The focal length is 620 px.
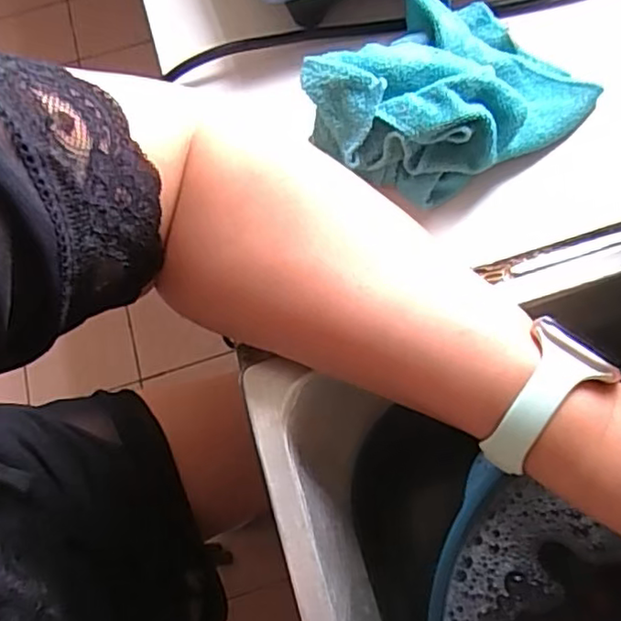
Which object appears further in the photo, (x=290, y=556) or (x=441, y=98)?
(x=441, y=98)

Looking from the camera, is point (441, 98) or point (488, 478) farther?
point (488, 478)

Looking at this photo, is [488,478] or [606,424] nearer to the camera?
[606,424]

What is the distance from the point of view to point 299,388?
30.2cm

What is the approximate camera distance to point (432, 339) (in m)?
0.243

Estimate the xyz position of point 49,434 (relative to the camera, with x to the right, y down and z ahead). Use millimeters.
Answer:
(-208, 100, 517)

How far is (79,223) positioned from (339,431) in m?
0.151

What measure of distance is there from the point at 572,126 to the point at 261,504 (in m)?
0.420

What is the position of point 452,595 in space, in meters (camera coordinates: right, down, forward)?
(0.086, 0.171, 0.365)

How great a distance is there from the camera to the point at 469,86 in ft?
0.992

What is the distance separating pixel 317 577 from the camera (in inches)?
10.46

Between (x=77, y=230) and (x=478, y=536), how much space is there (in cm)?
28.8

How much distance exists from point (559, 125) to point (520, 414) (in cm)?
18.6

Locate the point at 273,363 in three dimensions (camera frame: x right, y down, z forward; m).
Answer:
(-0.017, 0.026, 0.306)

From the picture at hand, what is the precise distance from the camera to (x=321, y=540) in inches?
10.84

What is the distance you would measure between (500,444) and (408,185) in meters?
0.147

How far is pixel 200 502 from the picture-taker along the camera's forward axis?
0.594 meters

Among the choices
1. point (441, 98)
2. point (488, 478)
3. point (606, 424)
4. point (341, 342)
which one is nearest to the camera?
point (606, 424)

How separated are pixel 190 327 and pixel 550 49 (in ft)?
1.622

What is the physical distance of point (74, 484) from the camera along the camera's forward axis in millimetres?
491

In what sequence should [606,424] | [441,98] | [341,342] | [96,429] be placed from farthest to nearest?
[96,429] > [441,98] > [341,342] > [606,424]

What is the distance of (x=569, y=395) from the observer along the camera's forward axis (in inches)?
8.99

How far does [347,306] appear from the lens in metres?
0.252
